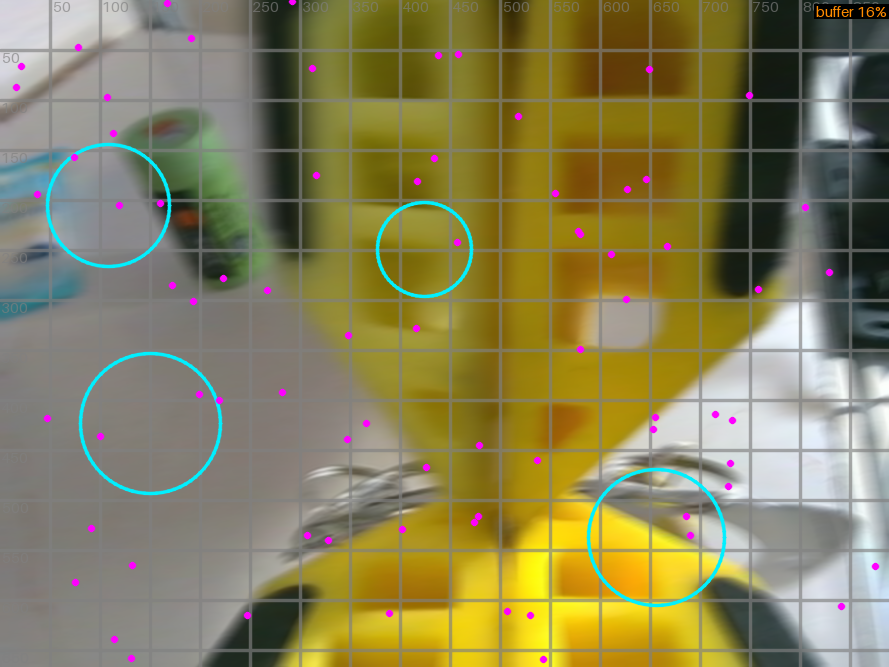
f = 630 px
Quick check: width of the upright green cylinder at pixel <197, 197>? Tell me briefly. Around 49 mm across.
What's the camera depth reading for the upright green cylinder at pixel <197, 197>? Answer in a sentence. That's 359 mm.
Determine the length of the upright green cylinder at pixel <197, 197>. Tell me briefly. 116 mm end to end.
